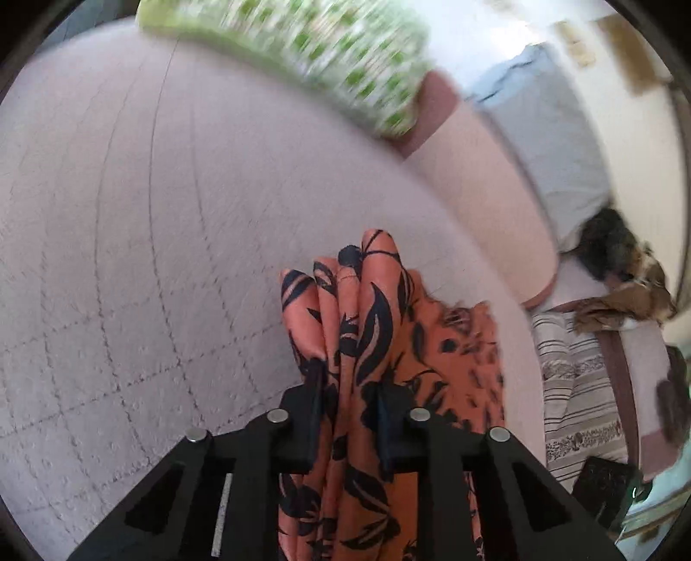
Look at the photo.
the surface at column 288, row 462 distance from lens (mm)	64
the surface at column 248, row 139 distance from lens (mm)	195
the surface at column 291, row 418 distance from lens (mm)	77
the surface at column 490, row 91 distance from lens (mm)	428
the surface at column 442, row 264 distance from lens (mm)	358
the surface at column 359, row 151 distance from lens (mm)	320
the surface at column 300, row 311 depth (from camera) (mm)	124
